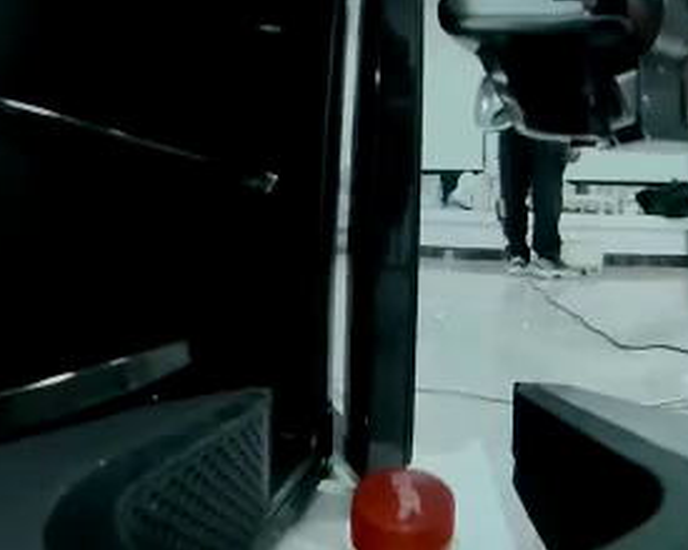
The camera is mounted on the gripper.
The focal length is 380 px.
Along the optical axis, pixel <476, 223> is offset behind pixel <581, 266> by 0.78 metres.
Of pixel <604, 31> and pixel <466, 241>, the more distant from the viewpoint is pixel <466, 241>.
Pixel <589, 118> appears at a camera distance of 0.19 metres.
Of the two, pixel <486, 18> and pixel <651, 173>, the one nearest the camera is pixel <486, 18>.
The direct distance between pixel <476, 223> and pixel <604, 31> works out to 2.82 metres.
